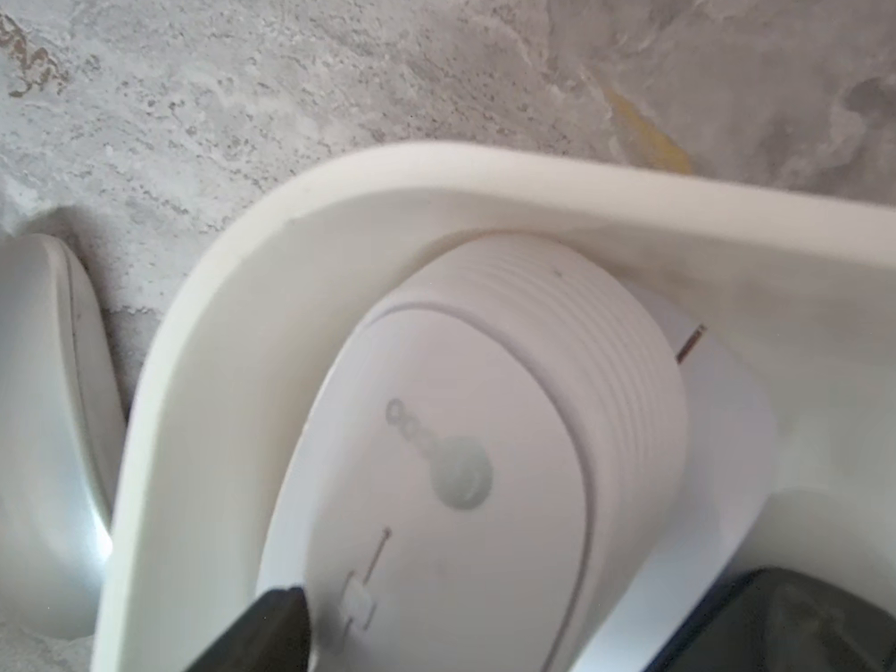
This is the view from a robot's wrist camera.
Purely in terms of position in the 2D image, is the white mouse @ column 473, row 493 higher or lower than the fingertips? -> Higher.
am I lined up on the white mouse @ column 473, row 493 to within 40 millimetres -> Yes.
